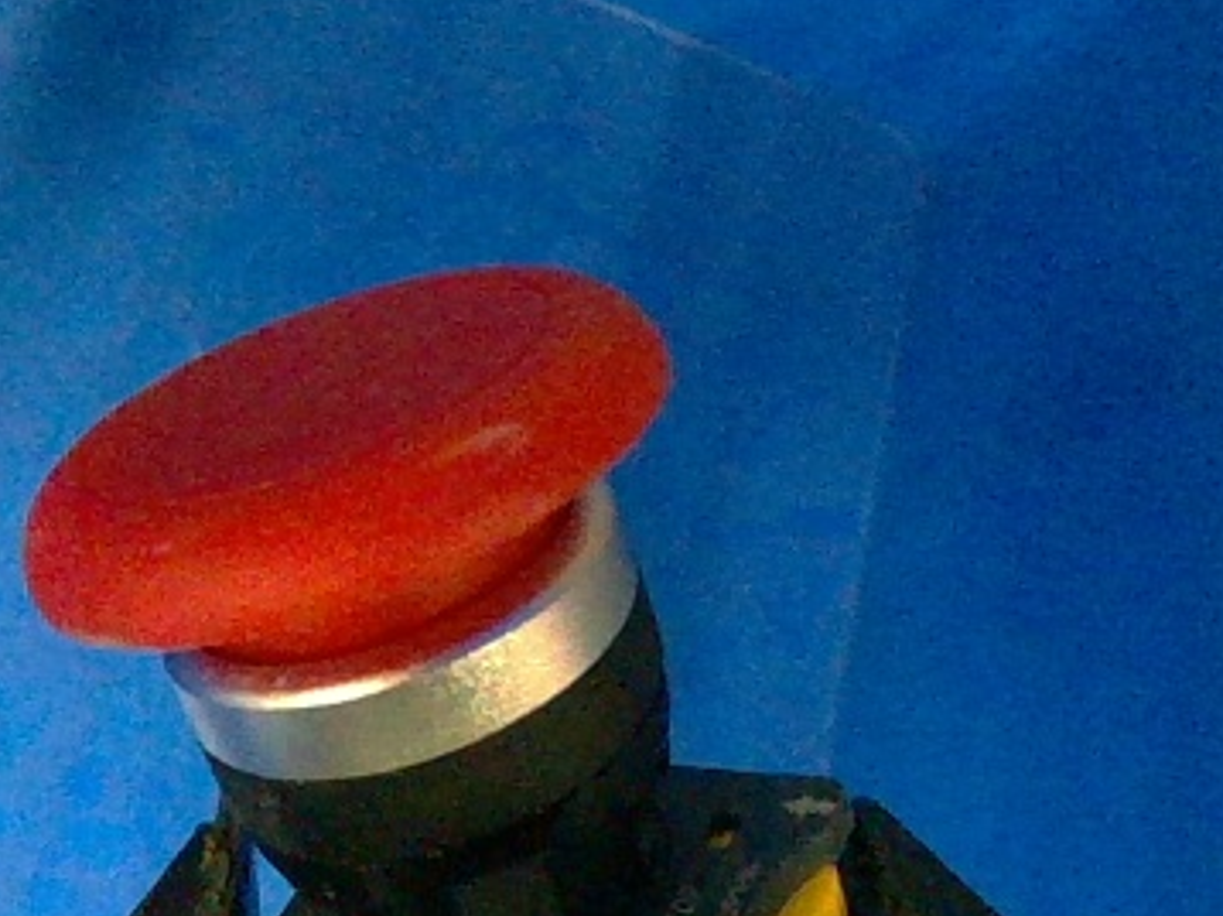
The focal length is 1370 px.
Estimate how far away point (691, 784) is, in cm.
8.9
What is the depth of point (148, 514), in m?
0.072
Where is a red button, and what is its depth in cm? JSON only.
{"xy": [336, 476], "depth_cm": 6.8}
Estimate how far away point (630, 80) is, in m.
0.349
